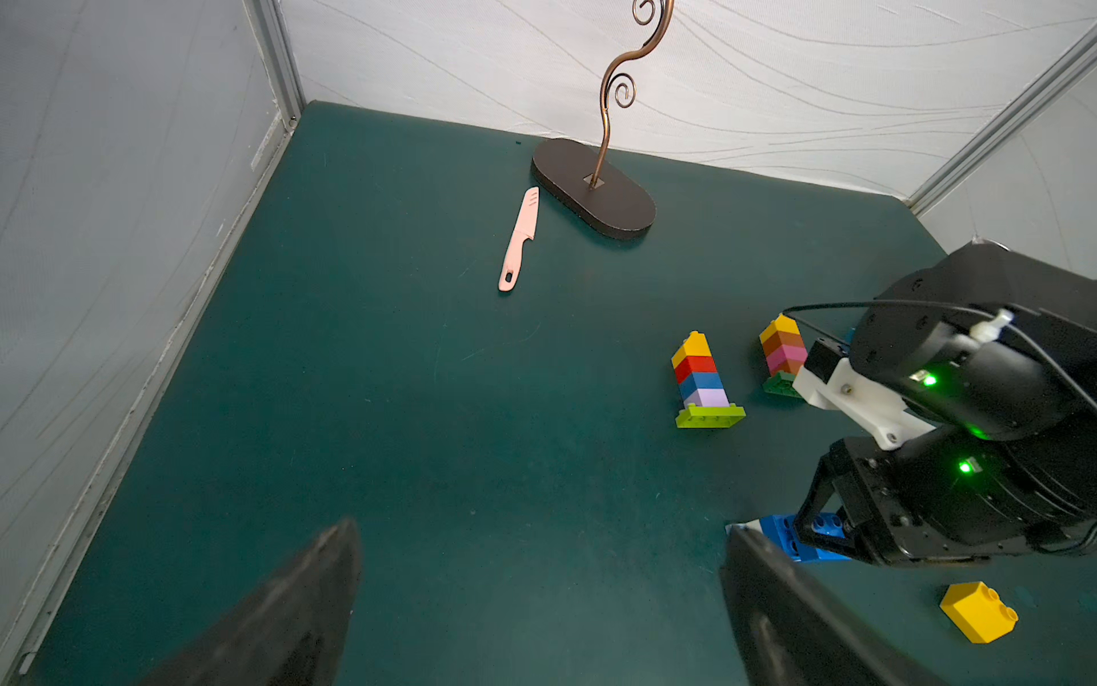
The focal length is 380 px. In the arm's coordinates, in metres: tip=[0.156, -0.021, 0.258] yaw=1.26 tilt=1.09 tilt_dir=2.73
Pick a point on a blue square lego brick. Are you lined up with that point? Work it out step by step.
Blue square lego brick: at (703, 379)
Spot straight below the gripper: (482, 598)
Offset right in the picture ≈ 0.216 m
Offset up in the picture ≈ 0.183 m
Picture right, in the arm's axes = (cos(yaw), sin(yaw)) = (cos(1.26), sin(1.26)) = (0.306, 0.952)
Picture up, in the arm's axes = (-sin(yaw), cos(yaw)) = (-0.952, 0.306)
Move = offset right × picture right + offset up × picture up = 0.216 × (0.306, 0.952) + 0.183 × (-0.952, 0.306) = (-0.108, 0.262) m
New position = tip + move = (0.156, -0.021) + (-0.108, 0.262) = (0.048, 0.241) m
Length of the move = √((-0.108)² + 0.262²) = 0.283 m
Lined up (within 0.02 m)? 0.283 ≥ 0.02, so no
